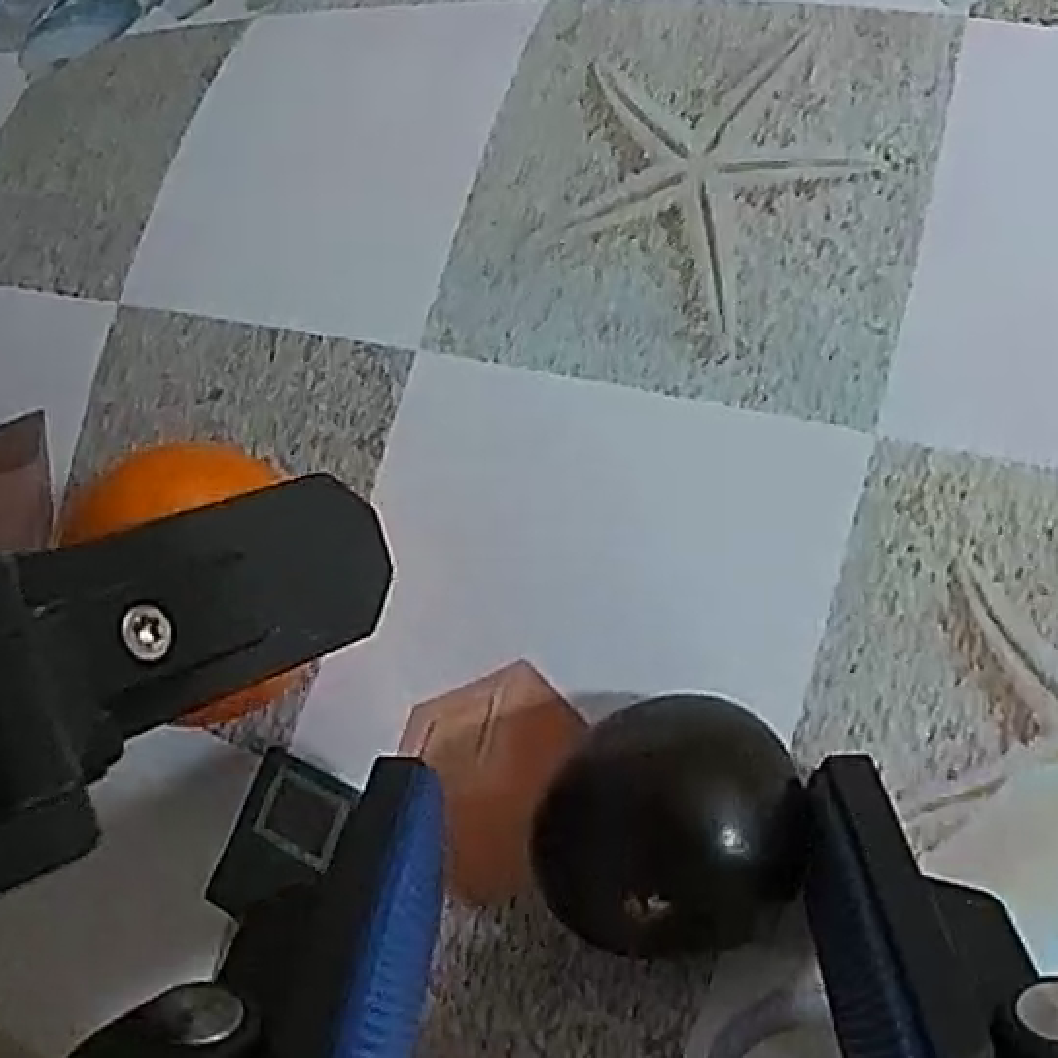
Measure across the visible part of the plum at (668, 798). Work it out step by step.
Physical size ≈ 2.7 cm
Edges: (668, 697), (668, 957)
Apparent size = 957 - 697 = 260 px
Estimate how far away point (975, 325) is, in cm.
13.6
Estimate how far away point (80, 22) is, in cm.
24.1
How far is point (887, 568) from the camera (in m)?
0.13
